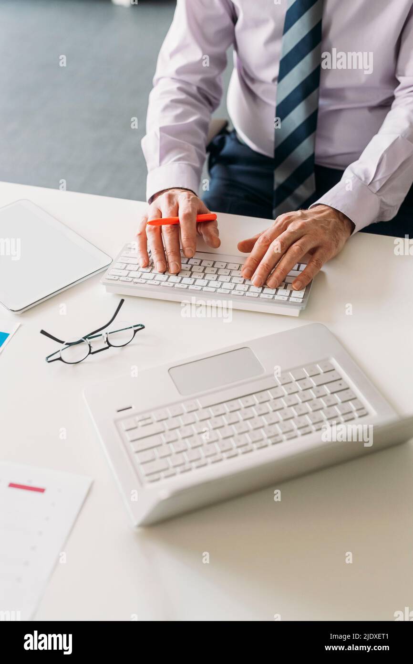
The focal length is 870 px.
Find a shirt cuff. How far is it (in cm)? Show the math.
Location: (353, 201)
Opposite edges: (329, 189), (378, 215)
Size in pixels = sqrt((378 - 329)**2 + (215 - 189)**2) = 55 px
Real size ~ 8.2 cm
Depth = focal length * real size / size in pixels = 870 * 8.2 / 55 = 129.7 cm
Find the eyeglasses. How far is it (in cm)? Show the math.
Location: (86, 342)
Opposite edges: (46, 358), (142, 325)
Size in pixels = sqrt((142 - 46)**2 + (358 - 325)**2) = 102 px
Real size ~ 13.1 cm
Depth = focal length * real size / size in pixels = 870 * 13.1 / 102 = 111.7 cm
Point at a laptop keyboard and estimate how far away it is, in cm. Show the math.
Location: (238, 422)
Opposite edges: (132, 451), (351, 390)
Size in pixels = sqrt((351 - 132)**2 + (451 - 390)**2) = 227 px
Real size ~ 26.0 cm
Depth = focal length * real size / size in pixels = 870 * 26.0 / 227 = 99.6 cm
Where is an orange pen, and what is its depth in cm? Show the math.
Location: (176, 219)
Opposite edges: (148, 222), (216, 216)
Size in pixels = sqrt((216 - 148)**2 + (222 - 216)**2) = 68 px
Real size ~ 9.9 cm
Depth = focal length * real size / size in pixels = 870 * 9.9 / 68 = 126.7 cm
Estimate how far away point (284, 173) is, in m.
1.491
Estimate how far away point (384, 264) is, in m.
1.237
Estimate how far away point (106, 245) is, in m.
1.265
